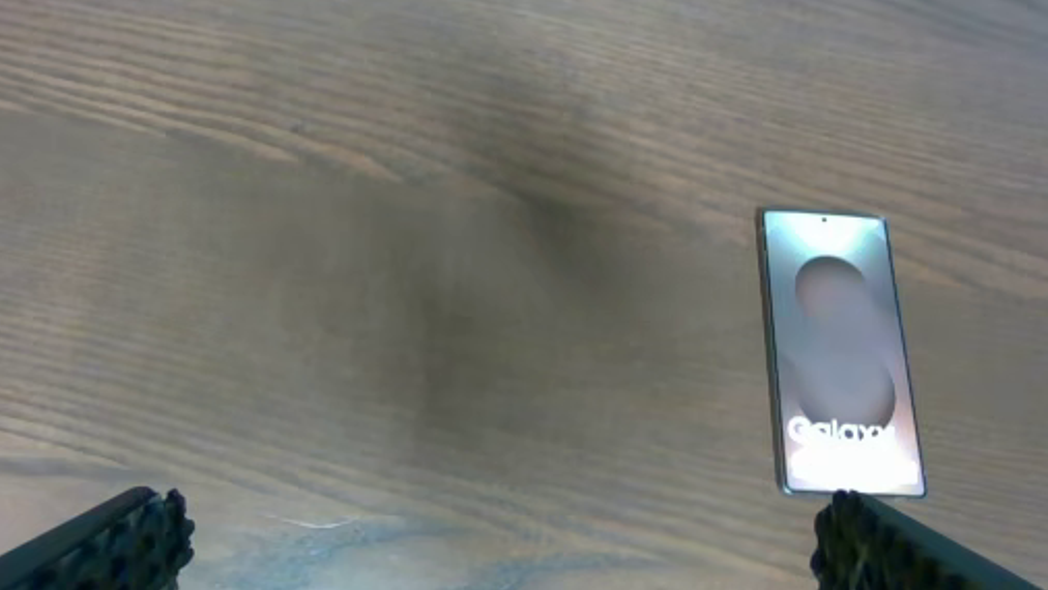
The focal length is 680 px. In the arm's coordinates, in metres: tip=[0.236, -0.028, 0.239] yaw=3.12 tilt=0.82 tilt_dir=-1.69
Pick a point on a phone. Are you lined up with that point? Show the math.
Phone: at (839, 377)
Spot straight below the gripper: (444, 543)
Error right in the picture ≈ 0.217 m
Error up in the picture ≈ 0.088 m
Picture right, in the arm's axes = (cos(yaw), sin(yaw)) = (cos(3.12), sin(3.12)) = (-1.000, 0.022)
Picture up, in the arm's axes = (-sin(yaw), cos(yaw)) = (-0.022, -1.000)
Move = error right × picture right + error up × picture up = 0.217 × (-1.000, 0.022) + 0.088 × (-0.022, -1.000) = (-0.219, -0.083) m
New position = tip + move = (0.236, -0.028) + (-0.219, -0.083) = (0.017, -0.111) m
Length of the move = √((-0.219)² + (-0.083)²) = 0.234 m
Lined up (within 0.02 m)? 0.234 ≥ 0.02, so no
